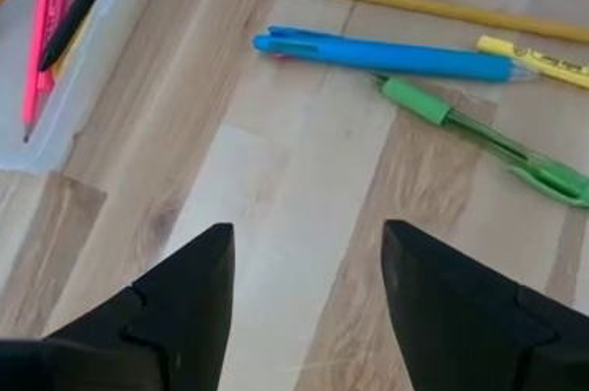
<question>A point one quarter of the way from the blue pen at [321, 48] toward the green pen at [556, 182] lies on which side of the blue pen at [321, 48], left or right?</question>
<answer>right</answer>
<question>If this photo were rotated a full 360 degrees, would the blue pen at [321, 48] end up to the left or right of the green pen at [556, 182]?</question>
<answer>left</answer>
